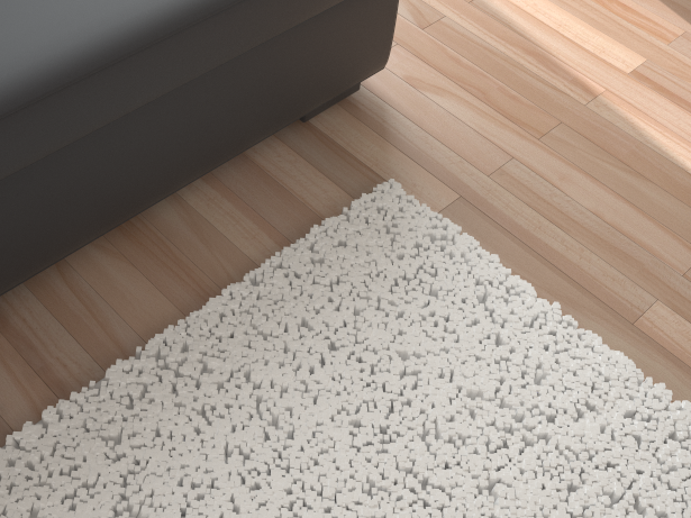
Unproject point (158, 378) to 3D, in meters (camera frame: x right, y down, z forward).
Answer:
(-0.30, 0.19, 1.62)

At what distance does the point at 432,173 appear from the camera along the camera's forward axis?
2022 mm

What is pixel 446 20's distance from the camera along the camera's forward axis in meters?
2.35

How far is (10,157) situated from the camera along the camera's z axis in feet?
4.69

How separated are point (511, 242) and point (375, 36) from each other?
1.65 ft

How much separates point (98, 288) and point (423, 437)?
0.63m

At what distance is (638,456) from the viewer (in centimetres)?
161

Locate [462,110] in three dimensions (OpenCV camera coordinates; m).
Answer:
(0.26, -0.33, 2.15)

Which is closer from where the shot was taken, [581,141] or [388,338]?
[388,338]

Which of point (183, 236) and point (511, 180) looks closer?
point (183, 236)

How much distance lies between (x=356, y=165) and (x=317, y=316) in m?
0.42

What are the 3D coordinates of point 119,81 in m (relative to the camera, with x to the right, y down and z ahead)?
(-0.35, -0.27, 1.50)

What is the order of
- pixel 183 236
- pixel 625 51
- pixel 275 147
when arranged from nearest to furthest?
pixel 183 236 < pixel 275 147 < pixel 625 51

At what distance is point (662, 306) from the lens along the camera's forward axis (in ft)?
6.09

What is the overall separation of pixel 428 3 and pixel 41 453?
4.70 ft

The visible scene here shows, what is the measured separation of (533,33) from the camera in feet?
7.71

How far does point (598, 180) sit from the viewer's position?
2053 mm

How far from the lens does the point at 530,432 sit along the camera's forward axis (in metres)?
1.64

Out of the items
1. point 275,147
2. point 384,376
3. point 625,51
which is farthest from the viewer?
point 625,51

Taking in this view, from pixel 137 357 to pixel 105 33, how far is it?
539mm

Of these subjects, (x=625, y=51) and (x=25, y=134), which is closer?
(x=25, y=134)

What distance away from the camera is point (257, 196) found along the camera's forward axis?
1938mm

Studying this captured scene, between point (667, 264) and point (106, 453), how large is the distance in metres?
1.10
